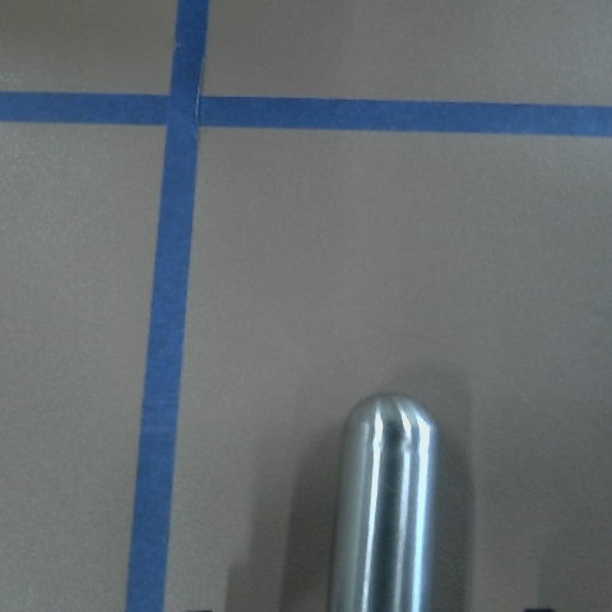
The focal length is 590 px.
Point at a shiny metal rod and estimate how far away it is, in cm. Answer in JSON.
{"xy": [383, 547], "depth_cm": 13.9}
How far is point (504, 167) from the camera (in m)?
0.17
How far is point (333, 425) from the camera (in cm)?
16.0
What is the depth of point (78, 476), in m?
0.16
